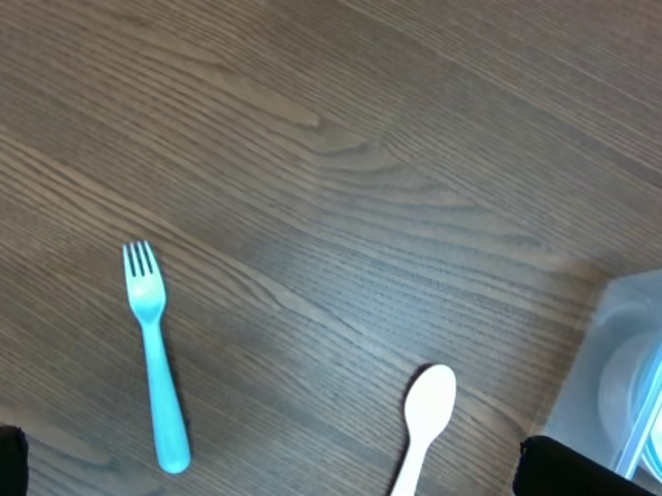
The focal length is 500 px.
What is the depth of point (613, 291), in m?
0.366
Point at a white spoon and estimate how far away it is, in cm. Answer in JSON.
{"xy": [430, 402], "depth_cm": 34.6}
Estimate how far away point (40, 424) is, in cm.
34.2
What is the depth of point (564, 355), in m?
0.362
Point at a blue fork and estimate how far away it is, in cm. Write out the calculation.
Position in the image: (142, 273)
Edge pixels: (138, 241), (174, 473)
Span in pixels = √((174 − 138)² + (473 − 241)²) = 235 px
Real span ≈ 15.9 cm
Distance = focal length × real span ÷ span in pixels = 500 × 15.9 ÷ 235 = 33.8 cm
